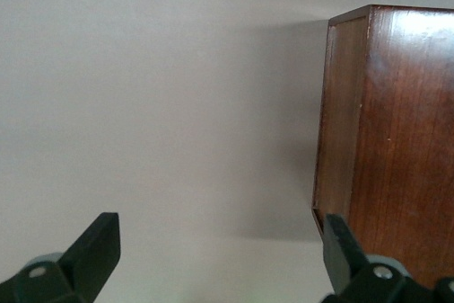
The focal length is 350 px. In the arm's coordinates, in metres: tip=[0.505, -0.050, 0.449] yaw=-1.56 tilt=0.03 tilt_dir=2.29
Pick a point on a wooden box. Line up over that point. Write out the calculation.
Wooden box: at (429, 151)
Where the gripper would land: (244, 107)
Error right in the picture: about 0.220 m
Error up in the picture: about -0.026 m
Picture right, in the arm's axes = (cos(yaw), sin(yaw)) = (cos(-1.56), sin(-1.56)) = (0.011, -1.000)
Picture up, in the arm's axes = (-sin(yaw), cos(yaw)) = (1.000, 0.011)
Move = error right * picture right + error up * picture up = 0.220 * (0.011, -1.000) + (-0.026) * (1.000, 0.011) = (-0.024, -0.220) m
New position = tip + move = (0.505, -0.050) + (-0.024, -0.220) = (0.481, -0.270) m
Distance to move = sqrt((-0.024)^2 + (-0.220)^2) = 0.221 m
Lined up before moving (within 0.02 m)? 0.221 >= 0.02, so no
